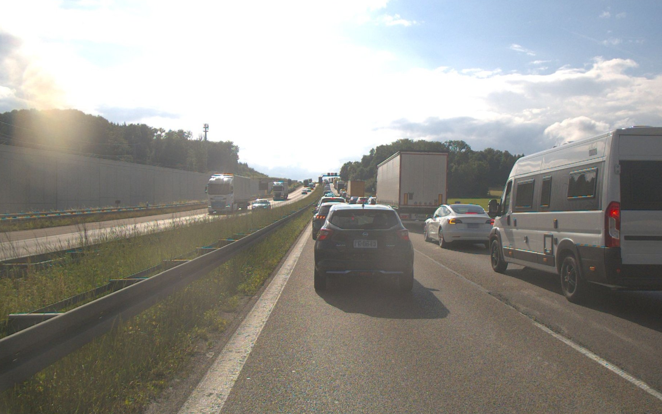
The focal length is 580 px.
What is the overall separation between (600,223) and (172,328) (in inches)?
235

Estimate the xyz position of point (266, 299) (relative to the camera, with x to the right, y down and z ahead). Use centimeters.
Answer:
(-101, 139, 925)

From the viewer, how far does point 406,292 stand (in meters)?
10.00

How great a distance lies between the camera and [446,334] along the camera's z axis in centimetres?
693

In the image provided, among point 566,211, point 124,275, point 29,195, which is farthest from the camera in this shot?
point 29,195

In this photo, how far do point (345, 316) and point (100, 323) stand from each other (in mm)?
3864

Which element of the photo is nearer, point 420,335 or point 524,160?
point 420,335

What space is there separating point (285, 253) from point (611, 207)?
34.5ft

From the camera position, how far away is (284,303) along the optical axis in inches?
350

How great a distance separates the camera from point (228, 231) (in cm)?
1480

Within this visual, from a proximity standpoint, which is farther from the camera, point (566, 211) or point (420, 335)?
point (566, 211)

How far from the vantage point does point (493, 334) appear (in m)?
7.04

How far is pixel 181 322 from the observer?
23.5 feet

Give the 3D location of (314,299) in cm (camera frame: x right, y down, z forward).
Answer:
(-25, 140, 935)

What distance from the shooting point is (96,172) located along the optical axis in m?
63.0

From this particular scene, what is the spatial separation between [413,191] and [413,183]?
40cm

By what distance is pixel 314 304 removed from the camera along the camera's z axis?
8854 mm

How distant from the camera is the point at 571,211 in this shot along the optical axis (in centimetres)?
920

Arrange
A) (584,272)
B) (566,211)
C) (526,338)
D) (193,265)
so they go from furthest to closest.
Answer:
(566,211), (584,272), (193,265), (526,338)

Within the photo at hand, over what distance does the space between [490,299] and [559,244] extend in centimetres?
160

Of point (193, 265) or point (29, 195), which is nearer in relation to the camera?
point (193, 265)

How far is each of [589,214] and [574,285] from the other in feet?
4.45

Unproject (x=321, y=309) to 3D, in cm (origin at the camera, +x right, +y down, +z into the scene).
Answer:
(-14, 140, 842)
